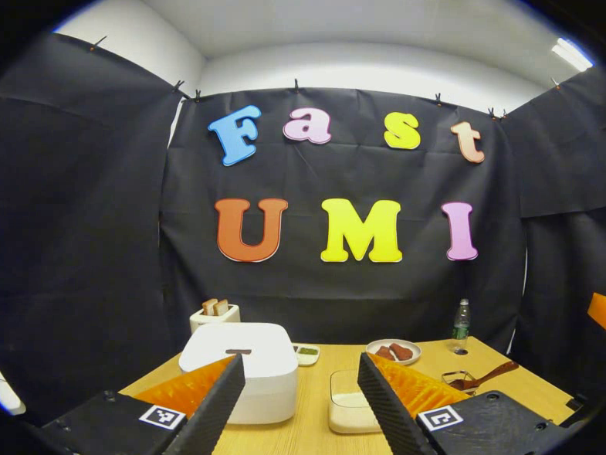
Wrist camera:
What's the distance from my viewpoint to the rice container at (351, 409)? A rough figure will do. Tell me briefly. The rice container at (351, 409) sits 30cm from the camera.
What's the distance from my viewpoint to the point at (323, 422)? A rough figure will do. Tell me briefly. The point at (323, 422) sits 36cm from the camera.
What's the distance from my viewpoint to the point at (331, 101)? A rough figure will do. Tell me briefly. The point at (331, 101) sits 113cm from the camera.
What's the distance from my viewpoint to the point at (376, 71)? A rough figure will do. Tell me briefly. The point at (376, 71) sits 120cm from the camera.
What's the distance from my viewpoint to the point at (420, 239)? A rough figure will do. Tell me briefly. The point at (420, 239) sits 99cm from the camera.
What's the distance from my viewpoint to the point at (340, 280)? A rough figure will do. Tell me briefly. The point at (340, 280) sits 98cm from the camera.
